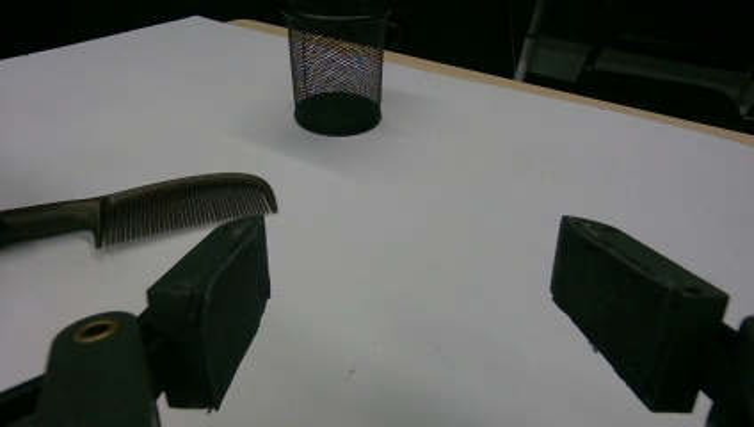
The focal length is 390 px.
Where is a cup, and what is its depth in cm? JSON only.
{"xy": [336, 27], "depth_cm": 28.5}
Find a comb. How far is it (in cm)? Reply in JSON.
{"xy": [187, 201], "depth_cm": 25.3}
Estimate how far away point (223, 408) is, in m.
0.17
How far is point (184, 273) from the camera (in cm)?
6.8
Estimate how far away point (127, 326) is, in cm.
6.0
